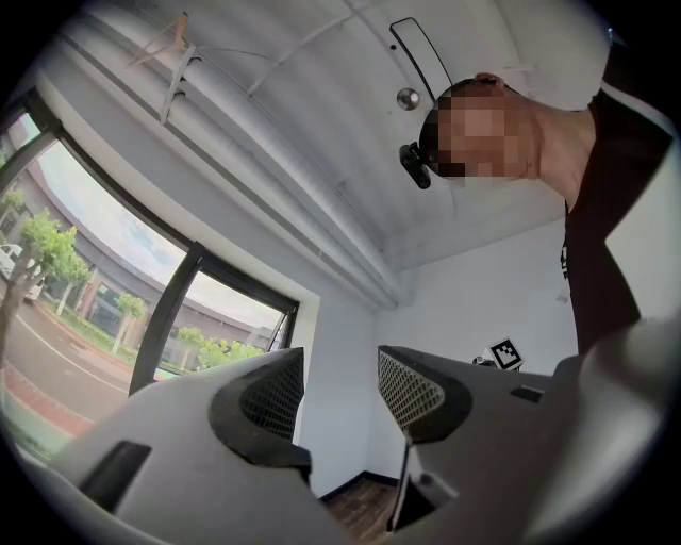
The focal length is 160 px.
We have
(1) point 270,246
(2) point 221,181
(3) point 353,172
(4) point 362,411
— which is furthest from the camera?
(3) point 353,172

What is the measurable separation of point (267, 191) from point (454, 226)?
8.186 ft

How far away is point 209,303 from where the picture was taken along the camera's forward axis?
97.8cm

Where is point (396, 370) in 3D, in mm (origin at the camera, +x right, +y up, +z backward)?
(31, -53, -76)

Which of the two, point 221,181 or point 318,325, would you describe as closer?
point 221,181

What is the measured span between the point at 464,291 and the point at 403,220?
4.665 ft

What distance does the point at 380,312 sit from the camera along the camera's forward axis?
210.0cm

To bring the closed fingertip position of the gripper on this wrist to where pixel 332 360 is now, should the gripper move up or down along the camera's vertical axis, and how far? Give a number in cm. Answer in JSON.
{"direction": "down", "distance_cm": 67.4}

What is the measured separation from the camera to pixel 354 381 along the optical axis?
1.371m

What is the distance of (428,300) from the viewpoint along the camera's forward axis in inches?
70.35

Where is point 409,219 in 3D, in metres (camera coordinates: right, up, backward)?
(1.119, 0.839, -2.400)

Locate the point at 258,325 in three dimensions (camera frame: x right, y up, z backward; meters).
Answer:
(-0.703, -0.462, -1.270)

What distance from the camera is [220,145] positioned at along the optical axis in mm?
554

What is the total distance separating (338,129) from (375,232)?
167.5 cm

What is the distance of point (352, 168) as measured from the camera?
1.846 meters

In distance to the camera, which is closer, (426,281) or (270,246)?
(270,246)

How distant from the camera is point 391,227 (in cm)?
257.6

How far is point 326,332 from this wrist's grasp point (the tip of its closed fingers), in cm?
123.7

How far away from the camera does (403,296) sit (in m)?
1.717

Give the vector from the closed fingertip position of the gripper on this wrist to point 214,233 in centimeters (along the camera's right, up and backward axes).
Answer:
(-71.5, 27.1, -65.5)

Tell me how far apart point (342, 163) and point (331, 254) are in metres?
1.384

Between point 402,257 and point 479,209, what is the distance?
1.449 m

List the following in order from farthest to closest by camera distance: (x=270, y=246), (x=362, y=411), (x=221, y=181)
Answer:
(x=362, y=411) > (x=270, y=246) > (x=221, y=181)

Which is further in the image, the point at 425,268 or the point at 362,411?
the point at 425,268

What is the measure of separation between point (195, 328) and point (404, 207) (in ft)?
9.151

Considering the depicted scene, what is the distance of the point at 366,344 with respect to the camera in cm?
175.5

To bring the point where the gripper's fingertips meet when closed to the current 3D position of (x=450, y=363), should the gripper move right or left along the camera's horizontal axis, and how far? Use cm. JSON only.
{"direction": "right", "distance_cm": 4.3}
